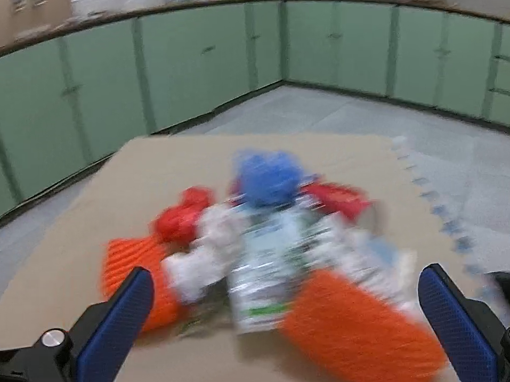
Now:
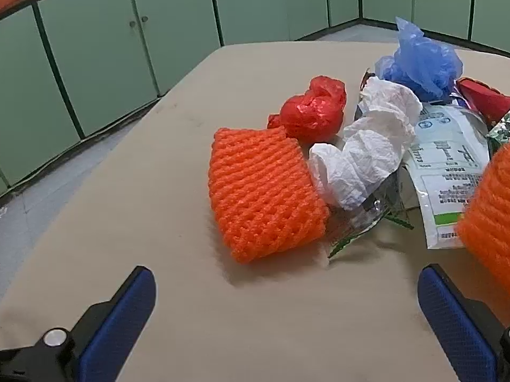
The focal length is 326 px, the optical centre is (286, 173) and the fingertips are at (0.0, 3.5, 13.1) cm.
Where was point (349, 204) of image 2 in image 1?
[185, 302]
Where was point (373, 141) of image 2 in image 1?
[205, 256]
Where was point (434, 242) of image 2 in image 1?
[247, 327]
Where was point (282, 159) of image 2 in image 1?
[149, 265]
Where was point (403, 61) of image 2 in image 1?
[245, 180]
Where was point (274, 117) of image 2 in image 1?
[155, 223]
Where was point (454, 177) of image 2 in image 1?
[269, 279]
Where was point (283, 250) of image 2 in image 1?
[147, 329]
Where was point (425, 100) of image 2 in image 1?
[270, 207]
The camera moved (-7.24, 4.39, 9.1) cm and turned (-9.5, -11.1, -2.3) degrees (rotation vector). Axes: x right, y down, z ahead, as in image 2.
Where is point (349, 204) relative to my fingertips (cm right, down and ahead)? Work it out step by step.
Match in image 1: (185, 302)
Lens distortion: too large to triangulate
Estimated depth ≈ 19.7 cm
Right of the camera = (x - centre x) * depth / focal length = (349 - 286) * 19.7 / 326 = 3.8 cm
Down from the camera = (y - centre y) * depth / focal length = (204 - 173) * 19.7 / 326 = 1.9 cm
From the fingertips = (right, down, depth) - fingertips = (3.8, 1.9, 19.7) - (0.0, 3.5, 13.1) = (3.8, -1.6, 6.6) cm
Would the fingertips close on that exact spot? no
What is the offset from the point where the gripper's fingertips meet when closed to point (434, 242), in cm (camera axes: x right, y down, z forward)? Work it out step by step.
Match in image 1: (247, 327)
Lens distortion: too large to triangulate
Estimated depth ≈ 16.1 cm
Right of the camera ≈ 8.0 cm
Down from the camera ≈ 3.7 cm
From the fingertips = (right, down, depth) - fingertips = (8.0, 3.7, 16.1) - (0.0, 3.5, 13.1) = (8.0, 0.2, 3.0) cm
Would the fingertips close on that exact spot? no
